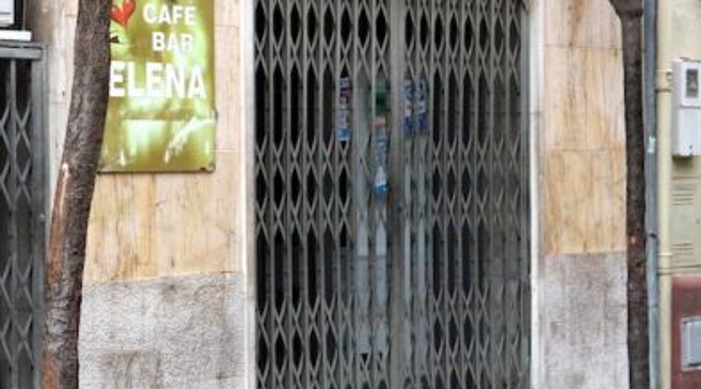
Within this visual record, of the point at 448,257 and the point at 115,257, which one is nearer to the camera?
the point at 115,257

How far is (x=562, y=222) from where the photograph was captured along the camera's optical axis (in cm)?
1351

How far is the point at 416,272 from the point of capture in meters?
12.5

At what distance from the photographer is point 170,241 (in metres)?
10.8

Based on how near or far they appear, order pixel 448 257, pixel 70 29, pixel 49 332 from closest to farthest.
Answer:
pixel 49 332 → pixel 70 29 → pixel 448 257

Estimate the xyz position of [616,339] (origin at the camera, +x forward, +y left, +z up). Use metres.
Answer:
(13.89, -1.89, -1.03)

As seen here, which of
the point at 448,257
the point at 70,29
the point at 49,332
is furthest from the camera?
the point at 448,257

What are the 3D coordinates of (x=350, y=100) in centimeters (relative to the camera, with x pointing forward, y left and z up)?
(1198, 0, 58)

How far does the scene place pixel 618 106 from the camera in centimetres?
1397

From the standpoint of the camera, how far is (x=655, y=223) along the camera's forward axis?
46.5 feet

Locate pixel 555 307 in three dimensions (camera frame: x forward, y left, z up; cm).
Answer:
(1342, -141, -78)

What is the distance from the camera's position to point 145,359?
10.6m

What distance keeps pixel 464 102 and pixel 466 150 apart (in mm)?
320

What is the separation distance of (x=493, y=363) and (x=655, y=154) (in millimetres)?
2207

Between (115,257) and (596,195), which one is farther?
(596,195)

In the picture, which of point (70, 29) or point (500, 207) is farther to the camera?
point (500, 207)

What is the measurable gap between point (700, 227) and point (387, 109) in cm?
347

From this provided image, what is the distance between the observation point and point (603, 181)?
13848mm

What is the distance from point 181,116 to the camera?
35.5ft

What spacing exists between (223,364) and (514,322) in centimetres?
285

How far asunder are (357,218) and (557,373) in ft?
7.33

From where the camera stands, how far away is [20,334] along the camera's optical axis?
33.1 feet

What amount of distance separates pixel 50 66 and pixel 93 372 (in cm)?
162
